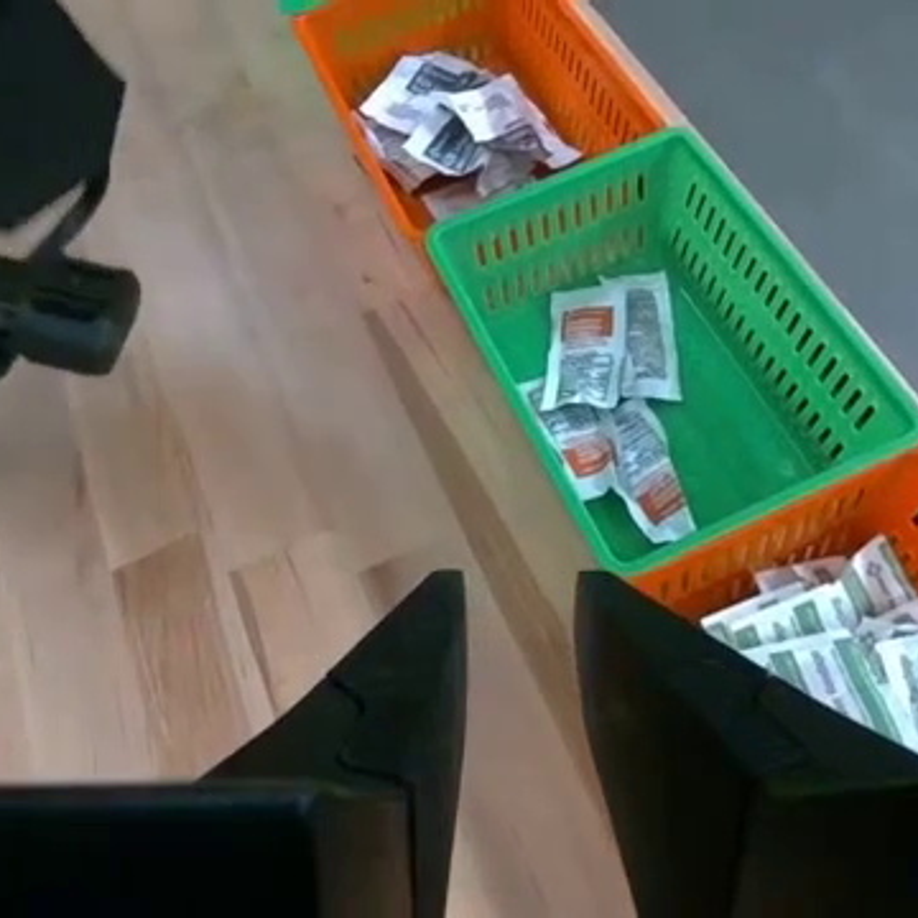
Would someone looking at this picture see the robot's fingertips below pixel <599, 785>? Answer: No
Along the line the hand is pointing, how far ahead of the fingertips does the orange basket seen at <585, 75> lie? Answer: 30.0 cm
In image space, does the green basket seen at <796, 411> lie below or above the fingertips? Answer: Above
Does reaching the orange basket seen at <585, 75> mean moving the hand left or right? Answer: Right
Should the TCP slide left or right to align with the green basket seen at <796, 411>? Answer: Right
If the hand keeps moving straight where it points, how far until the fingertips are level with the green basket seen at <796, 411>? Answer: 19.8 cm
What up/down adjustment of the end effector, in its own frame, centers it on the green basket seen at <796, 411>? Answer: 3.6 cm down
